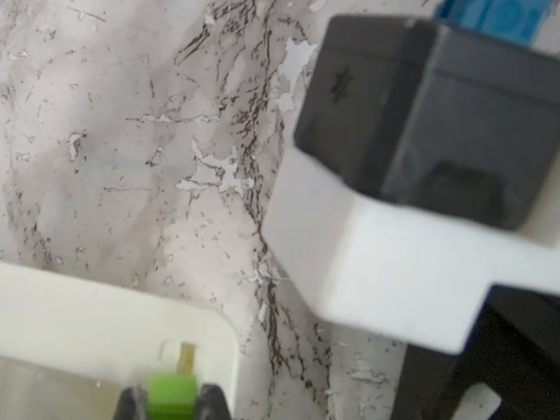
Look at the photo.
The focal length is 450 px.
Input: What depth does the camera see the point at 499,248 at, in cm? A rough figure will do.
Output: 8
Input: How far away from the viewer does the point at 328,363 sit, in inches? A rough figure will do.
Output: 7
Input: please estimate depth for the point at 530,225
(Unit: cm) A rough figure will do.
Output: 8
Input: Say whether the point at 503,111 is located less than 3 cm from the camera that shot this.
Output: No.
